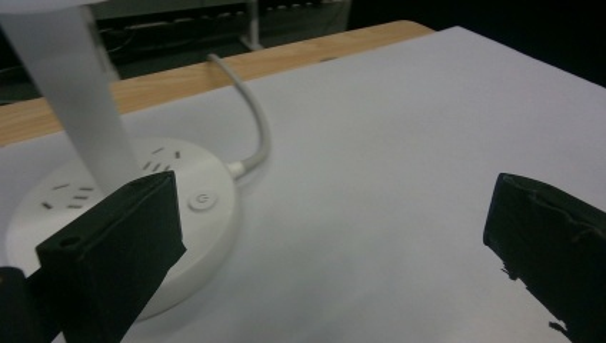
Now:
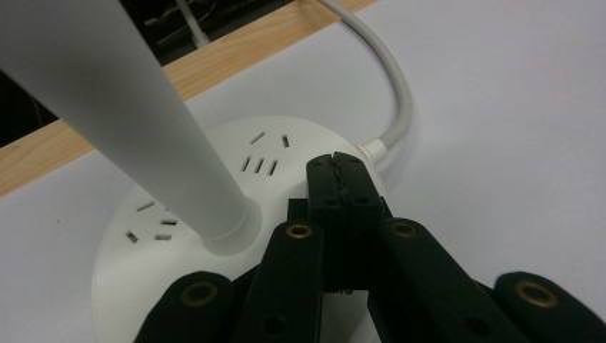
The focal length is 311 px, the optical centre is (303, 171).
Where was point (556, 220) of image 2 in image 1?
[334, 218]
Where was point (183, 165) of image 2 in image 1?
[113, 147]
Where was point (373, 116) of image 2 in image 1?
[244, 151]
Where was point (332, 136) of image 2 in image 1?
[210, 156]
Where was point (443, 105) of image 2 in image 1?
[289, 149]
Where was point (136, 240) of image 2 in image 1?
[50, 208]
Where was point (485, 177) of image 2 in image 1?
[303, 193]
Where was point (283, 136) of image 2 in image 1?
[176, 152]
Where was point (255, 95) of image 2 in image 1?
[160, 125]
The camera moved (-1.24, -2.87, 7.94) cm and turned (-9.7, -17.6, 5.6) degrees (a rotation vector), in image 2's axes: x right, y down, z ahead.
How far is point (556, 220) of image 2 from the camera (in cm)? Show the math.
In image 1: (334, 218)
Lens distortion: small
Without the rotation = (334, 218) rotated by (9.7, 17.6, -5.6) degrees = (438, 158)
Disparity in x = 438 - 556 = -118 px
Pixels from centre = 438 - 303 = 135 px
Depth = (focal length × move right - pixels from centre × move ahead) / disparity = (311 × (-1.24) - 135 × 7.94) / (-118) = (-385.64 - 1071.9) / (-118) = -1457.54 / (-118) = 12.4 cm
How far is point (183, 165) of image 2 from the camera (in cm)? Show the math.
In image 1: (113, 147)
Lens distortion: small
Without the rotation = (113, 147) rotated by (9.7, 17.6, -5.6) degrees = (220, 112)
Disparity in y = 112 - 165 = -53 px
Pixels from centre = 112 - 171 = -59 px
Depth = (focal length × move down - pixels from centre × move ahead) / disparity = (311 × (-2.87) - (-59) × 7.94) / (-53) = (-892.57 - (-468.46)) / (-53) = -424.11 / (-53) = 8.0 cm
